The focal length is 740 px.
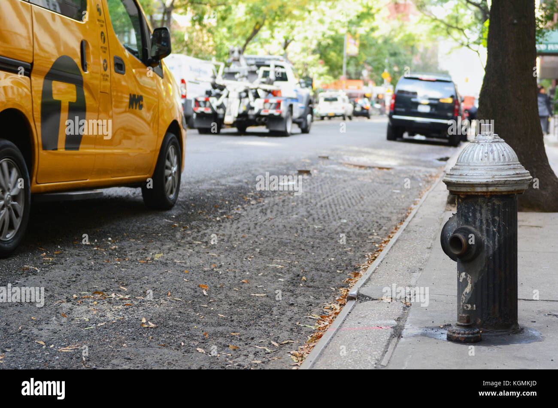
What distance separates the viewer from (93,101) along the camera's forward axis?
240 inches

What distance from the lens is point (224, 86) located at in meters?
20.9

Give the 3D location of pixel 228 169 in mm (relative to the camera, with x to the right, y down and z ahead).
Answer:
(-828, -571, 12172)

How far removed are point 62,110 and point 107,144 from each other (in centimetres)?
87

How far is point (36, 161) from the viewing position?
18.0 feet

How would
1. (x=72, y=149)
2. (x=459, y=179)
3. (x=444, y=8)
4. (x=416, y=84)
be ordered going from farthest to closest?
(x=444, y=8) > (x=416, y=84) > (x=72, y=149) > (x=459, y=179)

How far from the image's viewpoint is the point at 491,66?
8.49 m

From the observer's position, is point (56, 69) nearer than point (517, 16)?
Yes

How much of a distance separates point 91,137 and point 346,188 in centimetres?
537

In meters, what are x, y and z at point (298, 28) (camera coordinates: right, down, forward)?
(1.23, -11.09, 46.69)

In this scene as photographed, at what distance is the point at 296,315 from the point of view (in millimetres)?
4664

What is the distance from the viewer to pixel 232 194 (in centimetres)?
951

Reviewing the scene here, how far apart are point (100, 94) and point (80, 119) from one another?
0.38m

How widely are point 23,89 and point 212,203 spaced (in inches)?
151

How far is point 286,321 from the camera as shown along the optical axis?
452cm

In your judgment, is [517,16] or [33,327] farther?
[517,16]

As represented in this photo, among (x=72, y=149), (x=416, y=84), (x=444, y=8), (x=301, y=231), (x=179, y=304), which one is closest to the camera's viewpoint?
(x=179, y=304)

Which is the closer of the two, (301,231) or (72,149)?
(72,149)

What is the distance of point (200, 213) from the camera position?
8039 mm

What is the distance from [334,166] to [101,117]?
7.95 metres

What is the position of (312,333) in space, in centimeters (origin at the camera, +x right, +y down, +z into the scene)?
(19, 75, 430)

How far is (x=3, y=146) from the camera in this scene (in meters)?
5.07

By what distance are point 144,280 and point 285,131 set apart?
17.0 m
